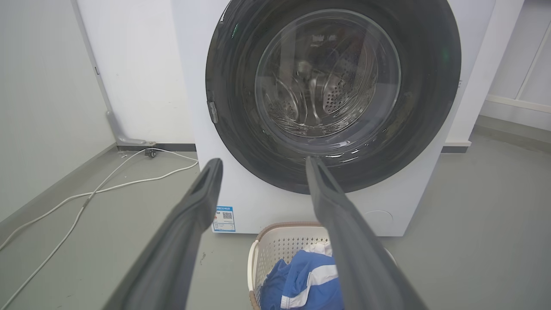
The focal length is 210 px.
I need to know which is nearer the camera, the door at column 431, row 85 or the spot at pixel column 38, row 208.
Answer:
the door at column 431, row 85
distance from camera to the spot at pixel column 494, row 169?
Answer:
~39.7 in
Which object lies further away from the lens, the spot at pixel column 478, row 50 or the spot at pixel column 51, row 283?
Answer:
the spot at pixel column 51, row 283
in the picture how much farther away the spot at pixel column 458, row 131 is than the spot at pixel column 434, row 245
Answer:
~17.9 in
